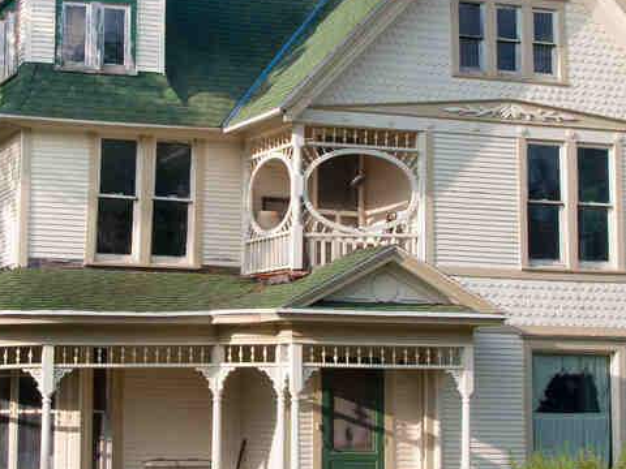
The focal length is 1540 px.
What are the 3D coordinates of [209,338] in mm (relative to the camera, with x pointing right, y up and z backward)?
(-1493, -1492, -22189)

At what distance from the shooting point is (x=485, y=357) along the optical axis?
23.7 meters

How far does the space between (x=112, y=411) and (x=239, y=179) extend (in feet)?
14.1

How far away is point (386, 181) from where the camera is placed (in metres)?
25.1

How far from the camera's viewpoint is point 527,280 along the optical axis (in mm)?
24271

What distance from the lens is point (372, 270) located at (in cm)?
2150

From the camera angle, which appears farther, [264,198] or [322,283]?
[264,198]

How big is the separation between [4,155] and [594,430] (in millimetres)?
10356

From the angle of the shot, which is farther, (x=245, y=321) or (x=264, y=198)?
(x=264, y=198)

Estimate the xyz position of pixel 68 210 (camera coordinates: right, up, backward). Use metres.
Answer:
(-3.79, 0.37, -23.90)

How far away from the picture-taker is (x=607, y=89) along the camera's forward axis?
2528 centimetres

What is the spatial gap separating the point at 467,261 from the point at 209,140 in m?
4.55

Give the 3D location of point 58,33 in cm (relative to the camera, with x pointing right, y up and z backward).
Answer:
(-413, 326, -2497)

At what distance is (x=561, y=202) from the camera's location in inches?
970

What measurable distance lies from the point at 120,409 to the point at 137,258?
2376mm

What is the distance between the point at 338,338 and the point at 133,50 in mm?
6617

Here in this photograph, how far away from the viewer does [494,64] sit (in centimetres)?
2464

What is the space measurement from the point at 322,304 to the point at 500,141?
16.3 feet

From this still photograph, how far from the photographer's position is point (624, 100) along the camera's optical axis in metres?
25.4

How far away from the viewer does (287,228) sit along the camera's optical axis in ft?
75.6

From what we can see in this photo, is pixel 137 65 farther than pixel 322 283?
Yes
